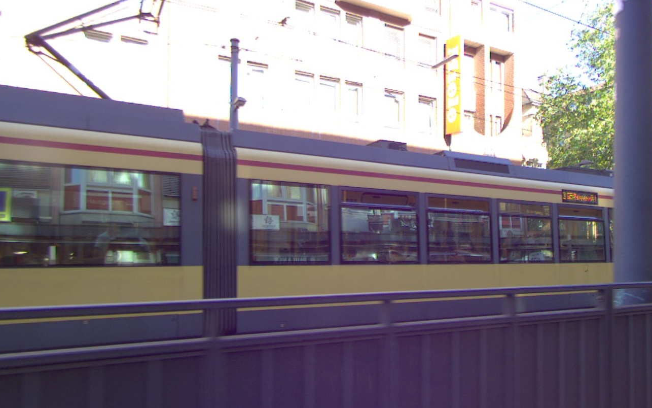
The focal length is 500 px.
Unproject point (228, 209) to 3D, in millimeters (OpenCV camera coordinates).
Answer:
(-1442, 90, 7638)

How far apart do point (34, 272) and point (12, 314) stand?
0.52 meters

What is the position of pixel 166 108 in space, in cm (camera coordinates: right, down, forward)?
(-232, -134, 770)

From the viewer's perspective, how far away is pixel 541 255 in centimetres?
1036

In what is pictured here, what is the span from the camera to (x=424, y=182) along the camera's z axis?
9.15 m

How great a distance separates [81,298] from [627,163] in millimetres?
6316

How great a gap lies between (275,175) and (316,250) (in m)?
1.41

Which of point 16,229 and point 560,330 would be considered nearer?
point 16,229

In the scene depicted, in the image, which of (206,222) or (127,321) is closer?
(127,321)

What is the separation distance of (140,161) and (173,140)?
1.91 ft

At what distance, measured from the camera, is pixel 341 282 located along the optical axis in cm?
821

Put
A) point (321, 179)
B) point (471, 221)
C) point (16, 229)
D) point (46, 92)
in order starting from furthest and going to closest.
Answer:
point (471, 221)
point (321, 179)
point (46, 92)
point (16, 229)

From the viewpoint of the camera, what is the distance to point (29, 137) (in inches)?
260

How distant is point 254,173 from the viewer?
7.80m

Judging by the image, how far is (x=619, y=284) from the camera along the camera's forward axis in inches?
118

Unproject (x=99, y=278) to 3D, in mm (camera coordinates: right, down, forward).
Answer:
(-2923, 937, 6728)

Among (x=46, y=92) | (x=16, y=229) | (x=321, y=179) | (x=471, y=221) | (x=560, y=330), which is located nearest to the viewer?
(x=16, y=229)

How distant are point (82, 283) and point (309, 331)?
401 centimetres

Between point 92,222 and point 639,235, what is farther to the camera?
point 92,222

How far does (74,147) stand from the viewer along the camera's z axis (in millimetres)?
6797

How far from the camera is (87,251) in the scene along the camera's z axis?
676 cm

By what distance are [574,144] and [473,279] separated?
80.4ft

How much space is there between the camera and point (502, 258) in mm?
9940
